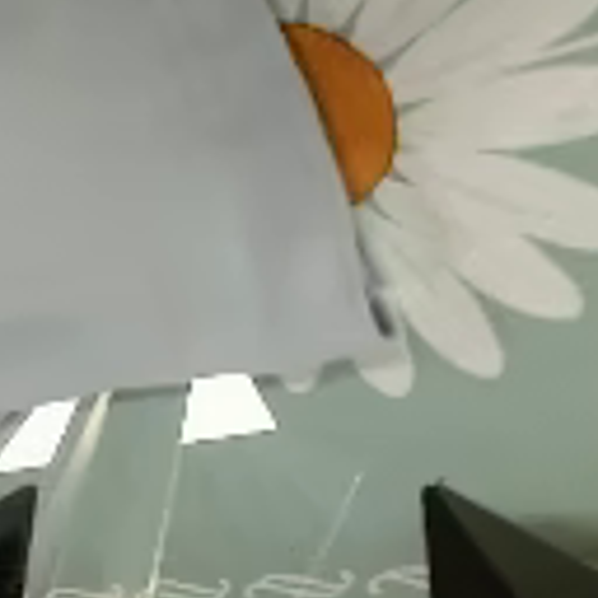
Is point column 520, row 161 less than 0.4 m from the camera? yes
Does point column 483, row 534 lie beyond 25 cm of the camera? no
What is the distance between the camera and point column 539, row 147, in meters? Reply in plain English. In this image, the depth of point column 539, row 147 is roughly 0.187 m.
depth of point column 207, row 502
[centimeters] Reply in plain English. The camera sees point column 207, row 502 at a depth of 26.2 cm.
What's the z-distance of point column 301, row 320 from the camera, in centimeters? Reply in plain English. Looking through the camera, point column 301, row 320 is about 22.1 cm away.
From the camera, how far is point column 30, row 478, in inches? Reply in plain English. Point column 30, row 478 has a depth from the camera of 10.6 in.
